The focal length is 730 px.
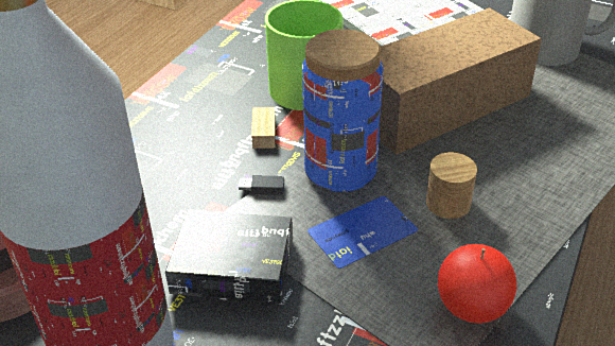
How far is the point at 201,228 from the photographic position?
62.2 centimetres

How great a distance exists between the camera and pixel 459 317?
56.5cm

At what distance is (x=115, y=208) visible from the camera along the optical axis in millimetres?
440

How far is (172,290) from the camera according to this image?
23.69 inches

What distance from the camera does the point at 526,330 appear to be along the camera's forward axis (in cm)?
57.3

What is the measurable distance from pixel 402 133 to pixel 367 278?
171 mm

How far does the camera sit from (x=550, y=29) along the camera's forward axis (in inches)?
32.41

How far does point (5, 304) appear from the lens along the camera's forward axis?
22.73 inches

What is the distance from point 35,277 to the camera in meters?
0.457

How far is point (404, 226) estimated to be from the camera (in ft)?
2.156

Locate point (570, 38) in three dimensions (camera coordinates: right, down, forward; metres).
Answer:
(0.310, -0.157, 0.833)

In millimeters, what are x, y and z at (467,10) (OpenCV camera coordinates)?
(209, -213, 935)

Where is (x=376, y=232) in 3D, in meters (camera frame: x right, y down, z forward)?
(0.062, 0.054, 0.652)
